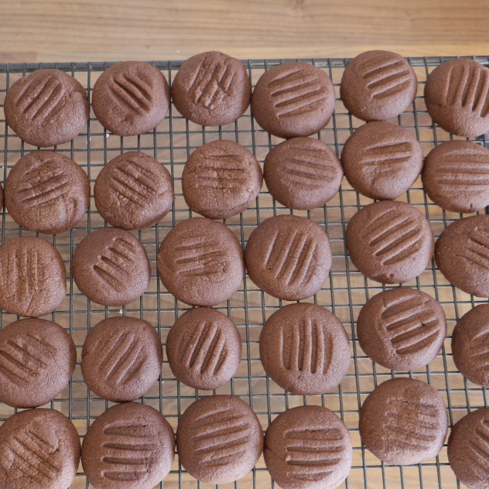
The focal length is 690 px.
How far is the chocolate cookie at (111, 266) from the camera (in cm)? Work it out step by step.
Edge pixels: (72, 267), (150, 268)
True size: about 4.5 cm
Apparent size = sqrt((150 - 72)^2 + (268 - 267)^2) = 78 px
Distance = focal length * true size / apparent size = 690 * 4.5 / 78 = 39.8 cm
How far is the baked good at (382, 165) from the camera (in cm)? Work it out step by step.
Edge pixels: (340, 160), (423, 160)
True size: about 4.9 cm
Apparent size = 423 - 340 = 83 px
Distance = focal length * true size / apparent size = 690 * 4.9 / 83 = 40.7 cm
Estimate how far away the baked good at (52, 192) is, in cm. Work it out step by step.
Edge pixels: (4, 192), (90, 192)
True size: about 5.1 cm
Apparent size = 90 - 4 = 86 px
Distance = focal length * true size / apparent size = 690 * 5.1 / 86 = 40.9 cm
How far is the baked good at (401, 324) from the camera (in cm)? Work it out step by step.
Edge pixels: (356, 329), (446, 329)
True size: about 5.1 cm
Apparent size = 446 - 356 = 90 px
Distance = focal length * true size / apparent size = 690 * 5.1 / 90 = 39.1 cm
